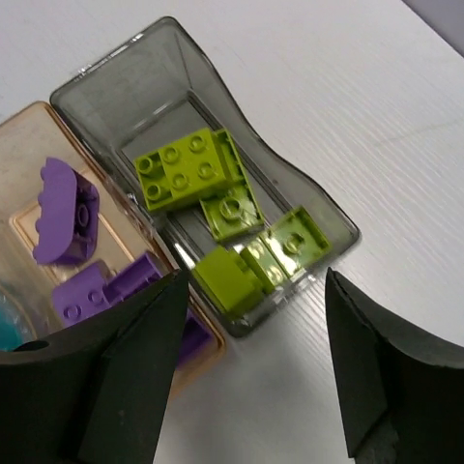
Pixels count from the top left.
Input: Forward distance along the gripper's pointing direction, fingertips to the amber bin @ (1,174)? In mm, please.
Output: Still 78 mm.
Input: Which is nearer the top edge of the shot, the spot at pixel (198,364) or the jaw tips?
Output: The jaw tips are closer to the top edge than the spot at pixel (198,364).
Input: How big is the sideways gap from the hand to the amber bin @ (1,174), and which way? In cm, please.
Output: It comes to 14.7 cm left.
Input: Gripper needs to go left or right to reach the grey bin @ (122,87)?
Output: It's left for the grey bin @ (122,87).
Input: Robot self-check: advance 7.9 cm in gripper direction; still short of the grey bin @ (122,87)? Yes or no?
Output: yes
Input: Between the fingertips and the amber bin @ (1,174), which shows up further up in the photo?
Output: In the photo, the amber bin @ (1,174) appears further up.
